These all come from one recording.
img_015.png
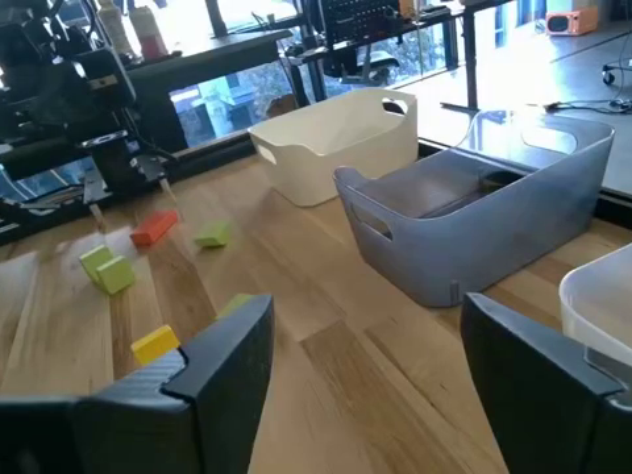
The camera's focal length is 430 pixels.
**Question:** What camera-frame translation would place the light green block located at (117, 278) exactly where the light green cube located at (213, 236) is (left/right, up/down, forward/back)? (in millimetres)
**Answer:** right: 91 mm / up: 43 mm / forward: 30 mm

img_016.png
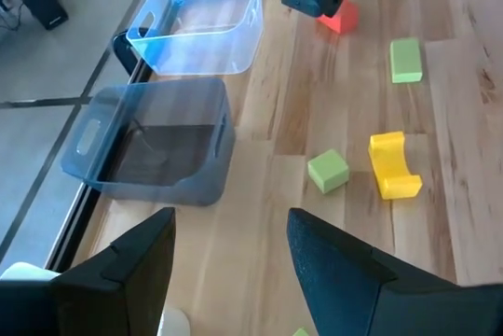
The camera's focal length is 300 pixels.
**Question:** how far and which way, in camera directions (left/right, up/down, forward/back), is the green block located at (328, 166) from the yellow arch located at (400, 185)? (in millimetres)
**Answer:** left: 56 mm / up: 18 mm / forward: 30 mm

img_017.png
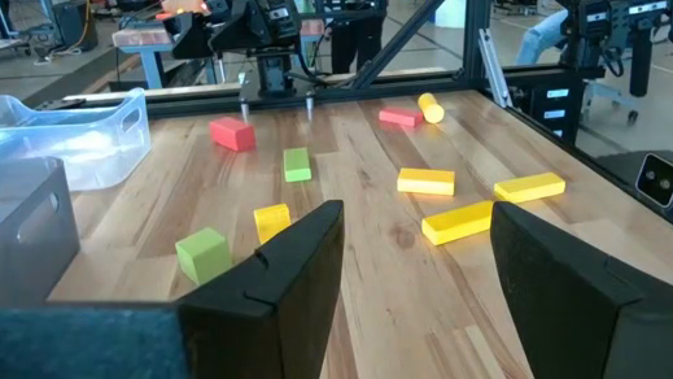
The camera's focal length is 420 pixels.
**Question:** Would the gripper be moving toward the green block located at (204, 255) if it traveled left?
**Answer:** yes

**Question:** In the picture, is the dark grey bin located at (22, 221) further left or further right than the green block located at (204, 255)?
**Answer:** left

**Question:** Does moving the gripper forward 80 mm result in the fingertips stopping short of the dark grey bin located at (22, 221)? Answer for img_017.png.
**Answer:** yes

